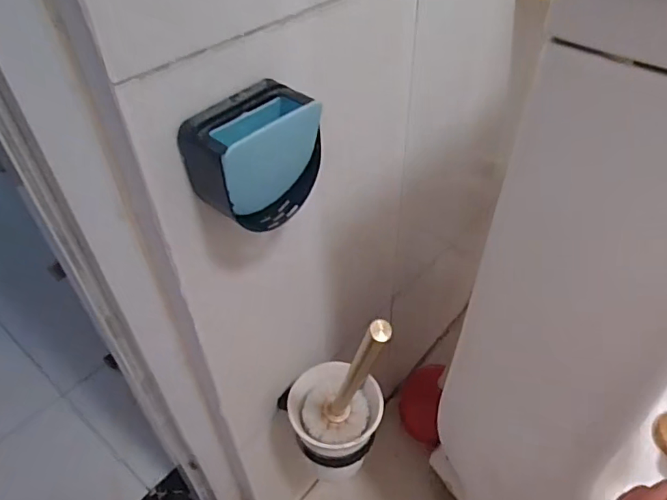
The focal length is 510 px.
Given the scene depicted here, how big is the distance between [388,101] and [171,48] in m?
0.250

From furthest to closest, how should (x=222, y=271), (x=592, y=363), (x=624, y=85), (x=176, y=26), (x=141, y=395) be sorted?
(x=141, y=395)
(x=222, y=271)
(x=592, y=363)
(x=176, y=26)
(x=624, y=85)

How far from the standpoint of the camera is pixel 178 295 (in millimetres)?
405

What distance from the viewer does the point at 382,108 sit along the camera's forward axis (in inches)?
19.79

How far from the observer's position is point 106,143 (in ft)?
1.089

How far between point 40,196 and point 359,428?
37.5cm

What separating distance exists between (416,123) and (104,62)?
36.2cm

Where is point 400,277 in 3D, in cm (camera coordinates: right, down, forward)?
(9.9, 4.1, 74.6)

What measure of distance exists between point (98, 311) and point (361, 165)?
278 mm

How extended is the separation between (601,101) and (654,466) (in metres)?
0.366

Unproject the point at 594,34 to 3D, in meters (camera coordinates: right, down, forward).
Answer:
(0.120, -0.099, 0.229)

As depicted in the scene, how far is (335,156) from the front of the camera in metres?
0.474

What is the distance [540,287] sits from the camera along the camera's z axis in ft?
1.099

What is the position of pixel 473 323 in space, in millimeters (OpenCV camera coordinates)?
(112, 58, 401)

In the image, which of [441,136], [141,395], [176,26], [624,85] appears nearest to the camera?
[624,85]

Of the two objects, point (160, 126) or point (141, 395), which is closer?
point (160, 126)

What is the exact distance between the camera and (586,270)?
0.999ft

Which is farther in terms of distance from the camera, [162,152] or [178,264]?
[178,264]

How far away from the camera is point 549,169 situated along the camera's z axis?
286 millimetres

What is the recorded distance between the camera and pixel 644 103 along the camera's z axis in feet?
0.768

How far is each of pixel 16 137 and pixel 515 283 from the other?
0.339 metres

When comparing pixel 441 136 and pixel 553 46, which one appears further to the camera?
pixel 441 136

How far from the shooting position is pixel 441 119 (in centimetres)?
59.4
